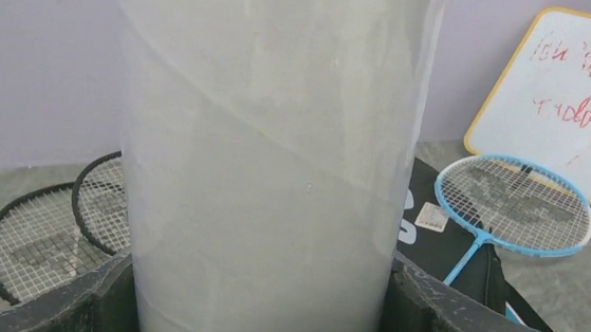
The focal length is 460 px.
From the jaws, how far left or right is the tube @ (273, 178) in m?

0.004 m right

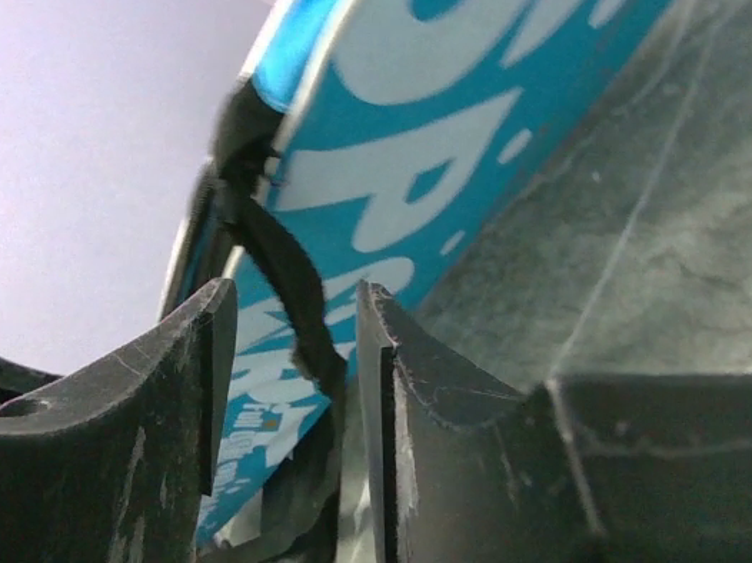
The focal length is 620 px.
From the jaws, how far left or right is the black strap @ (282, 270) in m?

0.006 m left

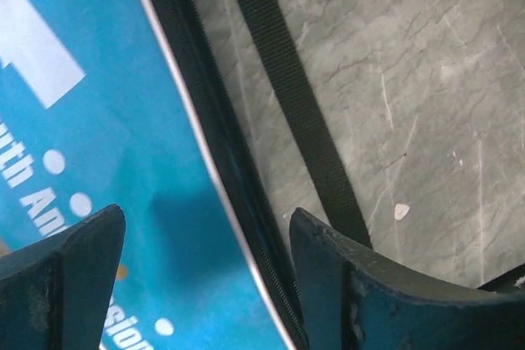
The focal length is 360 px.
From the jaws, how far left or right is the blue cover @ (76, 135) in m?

0.061 m left

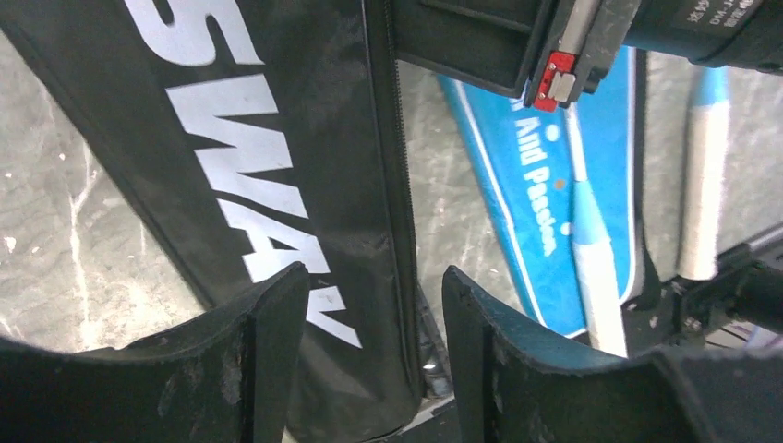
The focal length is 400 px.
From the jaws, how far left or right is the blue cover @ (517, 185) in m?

0.093 m right

